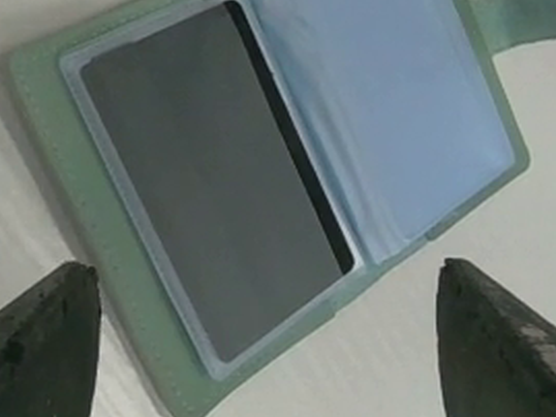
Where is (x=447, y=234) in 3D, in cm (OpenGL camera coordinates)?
(5.5, -0.8, -29.4)

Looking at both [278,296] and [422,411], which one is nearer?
[278,296]

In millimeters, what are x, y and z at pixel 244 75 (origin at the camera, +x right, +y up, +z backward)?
(-9, 37, -245)

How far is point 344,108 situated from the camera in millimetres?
264

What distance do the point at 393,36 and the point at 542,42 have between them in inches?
3.16

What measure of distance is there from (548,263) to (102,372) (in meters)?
0.171

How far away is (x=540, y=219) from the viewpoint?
0.319 m

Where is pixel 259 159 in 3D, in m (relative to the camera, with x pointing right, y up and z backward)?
(-0.005, 0.014, -0.246)

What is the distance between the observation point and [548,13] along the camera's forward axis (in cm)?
28.5

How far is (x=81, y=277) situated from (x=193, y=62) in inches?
4.37

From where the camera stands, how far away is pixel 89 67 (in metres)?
0.220

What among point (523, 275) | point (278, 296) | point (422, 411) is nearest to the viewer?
point (278, 296)

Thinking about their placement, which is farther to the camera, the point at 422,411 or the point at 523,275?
the point at 523,275

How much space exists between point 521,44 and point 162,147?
0.145 metres

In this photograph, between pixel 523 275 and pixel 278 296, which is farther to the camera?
pixel 523 275

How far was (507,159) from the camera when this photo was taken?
30.2cm

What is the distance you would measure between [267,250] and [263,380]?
0.037 meters

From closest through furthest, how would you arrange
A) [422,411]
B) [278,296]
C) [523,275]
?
[278,296] → [422,411] → [523,275]

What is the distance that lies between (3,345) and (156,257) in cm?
12.2

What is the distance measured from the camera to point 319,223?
25.7 centimetres

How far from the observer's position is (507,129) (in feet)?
1.004

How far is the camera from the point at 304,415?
0.846 feet

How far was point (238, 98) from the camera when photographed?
0.800 ft
